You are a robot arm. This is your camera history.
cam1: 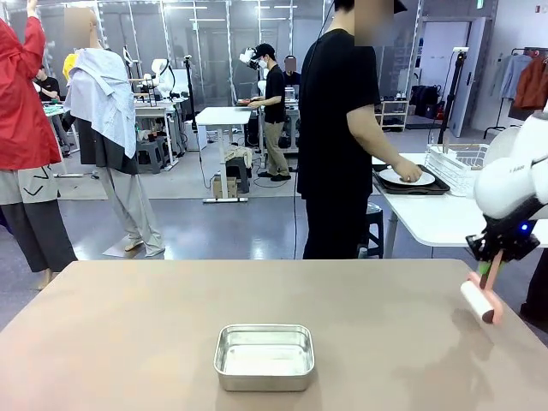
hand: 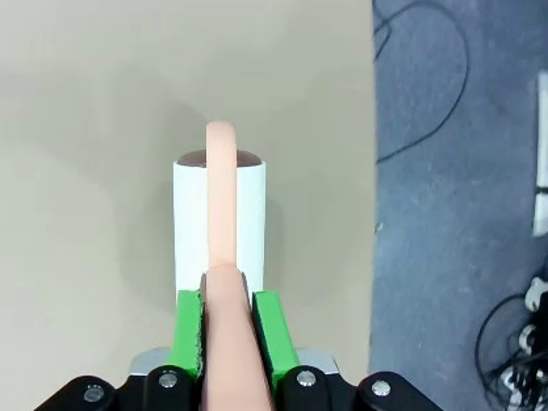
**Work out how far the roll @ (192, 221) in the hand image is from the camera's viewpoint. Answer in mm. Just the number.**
196

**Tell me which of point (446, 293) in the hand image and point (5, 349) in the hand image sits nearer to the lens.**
point (5, 349) in the hand image

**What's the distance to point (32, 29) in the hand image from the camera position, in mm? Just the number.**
245

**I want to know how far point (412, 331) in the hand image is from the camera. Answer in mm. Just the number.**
1381

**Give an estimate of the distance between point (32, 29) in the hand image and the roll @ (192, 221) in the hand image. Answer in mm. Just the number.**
164

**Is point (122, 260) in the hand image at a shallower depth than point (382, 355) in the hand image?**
Yes

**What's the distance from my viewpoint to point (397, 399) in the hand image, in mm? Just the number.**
101

